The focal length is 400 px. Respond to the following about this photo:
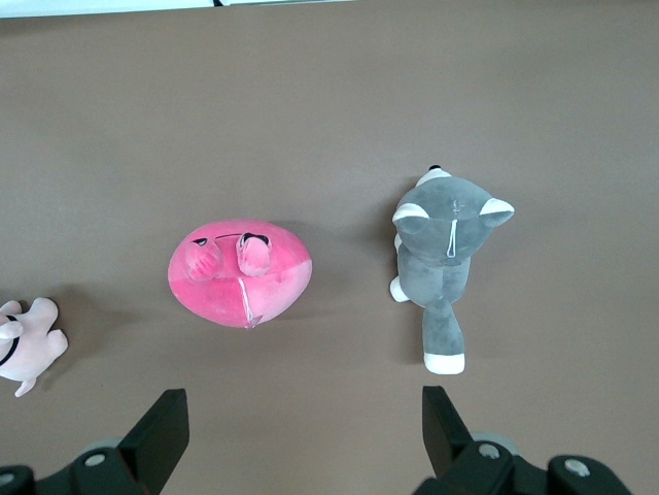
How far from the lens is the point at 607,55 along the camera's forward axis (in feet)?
1.957

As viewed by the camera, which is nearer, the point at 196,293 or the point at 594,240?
the point at 196,293

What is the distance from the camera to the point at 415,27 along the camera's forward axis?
1.961 ft

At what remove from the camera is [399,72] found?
60.2cm

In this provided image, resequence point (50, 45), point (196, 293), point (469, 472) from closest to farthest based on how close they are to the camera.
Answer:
point (469, 472), point (196, 293), point (50, 45)

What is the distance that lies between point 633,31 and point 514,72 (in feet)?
0.608

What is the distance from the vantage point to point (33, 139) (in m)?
0.614

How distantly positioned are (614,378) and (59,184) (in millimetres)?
927

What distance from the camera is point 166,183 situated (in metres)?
0.616

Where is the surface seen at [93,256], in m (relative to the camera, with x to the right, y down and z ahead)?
(-0.377, 0.011, 0.624)

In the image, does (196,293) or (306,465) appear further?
(306,465)

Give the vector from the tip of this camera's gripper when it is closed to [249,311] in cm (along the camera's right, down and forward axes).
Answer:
(-9.0, 1.7, 32.6)

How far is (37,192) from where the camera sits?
2.029 feet

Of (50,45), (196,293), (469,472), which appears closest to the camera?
(469,472)

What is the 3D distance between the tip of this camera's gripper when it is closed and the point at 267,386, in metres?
0.505

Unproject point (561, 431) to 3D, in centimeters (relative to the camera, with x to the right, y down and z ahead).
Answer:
(36.8, 29.2, 63.2)

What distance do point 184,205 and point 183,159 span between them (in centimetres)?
7.1

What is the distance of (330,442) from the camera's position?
63.8 centimetres

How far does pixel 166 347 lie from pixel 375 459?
0.381m

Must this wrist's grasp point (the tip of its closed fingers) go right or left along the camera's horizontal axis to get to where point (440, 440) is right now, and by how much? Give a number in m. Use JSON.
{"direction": "right", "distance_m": 0.045}

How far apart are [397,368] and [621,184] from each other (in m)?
0.448

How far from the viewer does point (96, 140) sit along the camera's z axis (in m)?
0.613

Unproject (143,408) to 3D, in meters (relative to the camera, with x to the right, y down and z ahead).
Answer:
(-0.304, 0.257, 0.638)

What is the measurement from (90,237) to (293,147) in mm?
350

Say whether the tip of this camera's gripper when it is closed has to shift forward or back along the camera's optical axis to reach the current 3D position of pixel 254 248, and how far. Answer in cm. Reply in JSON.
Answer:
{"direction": "forward", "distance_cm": 27.3}

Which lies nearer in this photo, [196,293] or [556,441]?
[196,293]

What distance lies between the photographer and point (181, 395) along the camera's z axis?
158 mm
